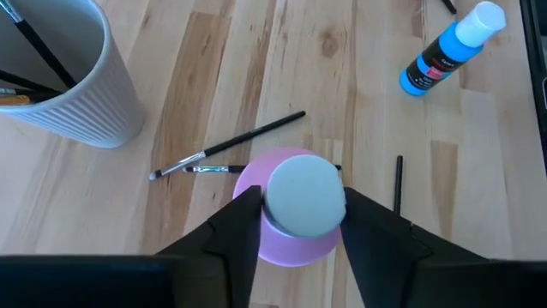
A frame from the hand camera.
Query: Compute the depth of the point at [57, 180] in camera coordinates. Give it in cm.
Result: Approx. 23.0 centimeters
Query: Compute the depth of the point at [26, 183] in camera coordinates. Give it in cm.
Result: Approx. 22.7 centimeters
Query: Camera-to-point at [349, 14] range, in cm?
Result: Approx. 32.1 centimeters
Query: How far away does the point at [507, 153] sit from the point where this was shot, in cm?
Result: Approx. 29.6 centimeters
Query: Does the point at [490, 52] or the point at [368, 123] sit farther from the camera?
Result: The point at [490, 52]
